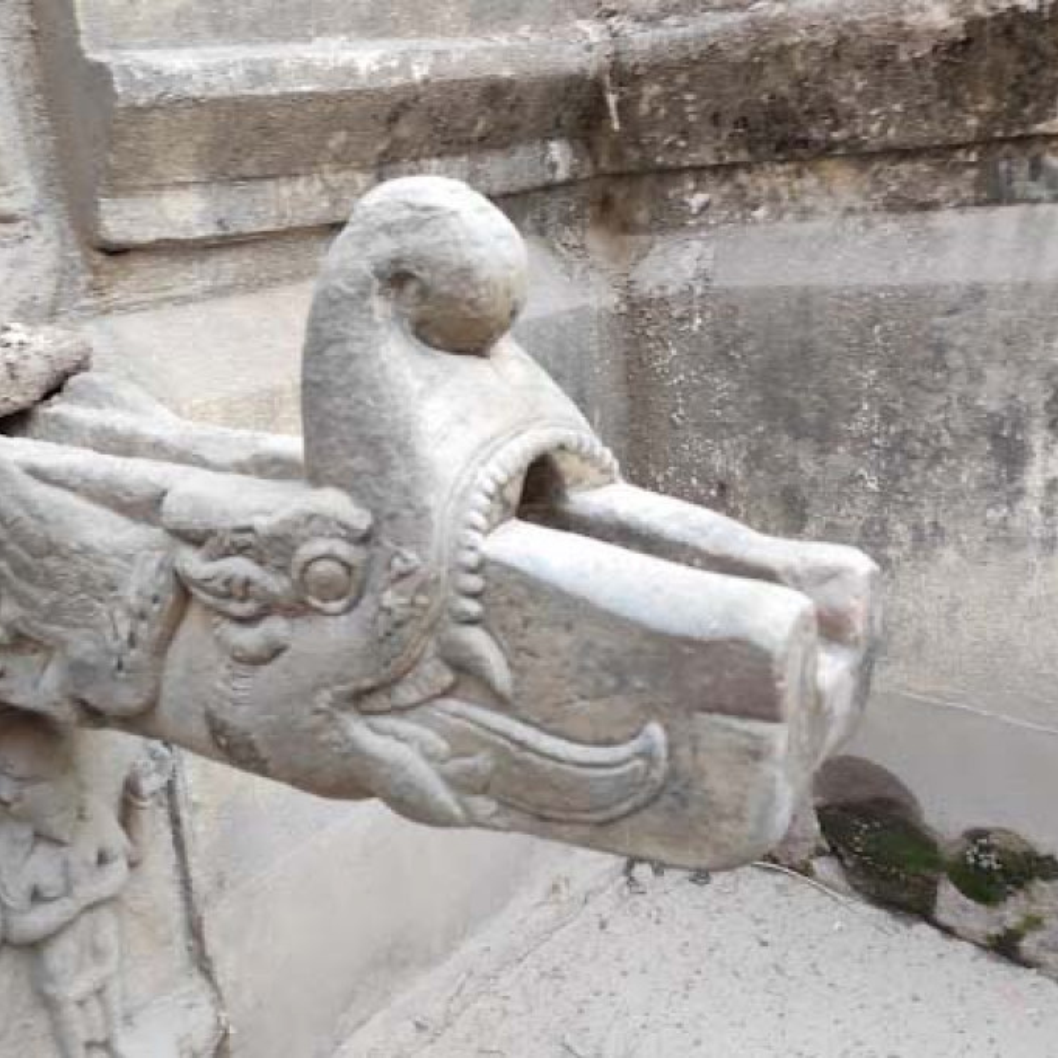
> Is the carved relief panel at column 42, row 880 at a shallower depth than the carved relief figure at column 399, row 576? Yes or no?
No
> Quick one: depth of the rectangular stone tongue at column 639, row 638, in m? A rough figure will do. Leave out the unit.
1.0
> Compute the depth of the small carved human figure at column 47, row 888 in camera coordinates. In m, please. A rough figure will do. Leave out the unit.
1.5
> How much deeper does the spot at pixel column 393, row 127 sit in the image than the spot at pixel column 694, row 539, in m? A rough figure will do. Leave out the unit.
0.7
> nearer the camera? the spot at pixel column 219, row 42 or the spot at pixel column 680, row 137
spot at pixel column 219, row 42
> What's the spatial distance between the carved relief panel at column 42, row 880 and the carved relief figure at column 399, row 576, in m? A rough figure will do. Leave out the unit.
0.6
